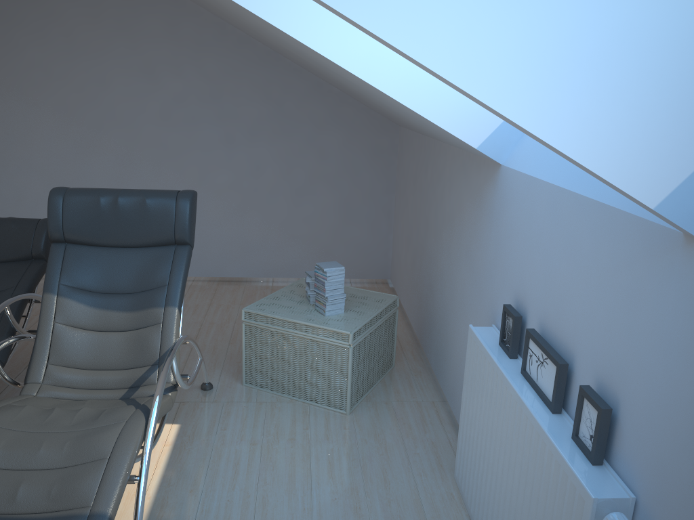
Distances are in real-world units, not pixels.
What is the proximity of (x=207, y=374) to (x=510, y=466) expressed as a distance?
2014 millimetres

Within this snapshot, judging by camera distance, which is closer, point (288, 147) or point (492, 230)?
point (492, 230)

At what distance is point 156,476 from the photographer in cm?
285

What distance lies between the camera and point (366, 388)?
3.66 meters

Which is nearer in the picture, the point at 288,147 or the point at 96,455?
the point at 96,455

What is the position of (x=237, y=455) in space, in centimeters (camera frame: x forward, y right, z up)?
(304, -55, -99)

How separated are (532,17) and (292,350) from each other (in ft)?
8.66

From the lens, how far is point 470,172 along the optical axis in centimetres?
317

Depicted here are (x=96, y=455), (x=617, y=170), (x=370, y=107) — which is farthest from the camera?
(x=370, y=107)

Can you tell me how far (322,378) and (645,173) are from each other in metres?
2.48

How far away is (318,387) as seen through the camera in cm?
350

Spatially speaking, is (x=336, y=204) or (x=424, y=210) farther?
(x=336, y=204)

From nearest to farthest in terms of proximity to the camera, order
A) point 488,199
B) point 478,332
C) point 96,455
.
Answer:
point 96,455, point 478,332, point 488,199

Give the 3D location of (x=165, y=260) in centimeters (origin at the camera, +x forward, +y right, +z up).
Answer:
(312, -94, 0)

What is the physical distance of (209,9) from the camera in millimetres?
4552

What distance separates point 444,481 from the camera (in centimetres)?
289

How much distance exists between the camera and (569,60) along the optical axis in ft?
4.01

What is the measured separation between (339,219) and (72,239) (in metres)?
2.90

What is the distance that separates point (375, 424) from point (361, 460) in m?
0.36

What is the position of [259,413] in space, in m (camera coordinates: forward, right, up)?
(3.43, -0.50, -0.88)

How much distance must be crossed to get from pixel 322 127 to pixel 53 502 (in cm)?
402

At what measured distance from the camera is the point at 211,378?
12.6ft

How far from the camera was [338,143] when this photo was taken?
5456 millimetres
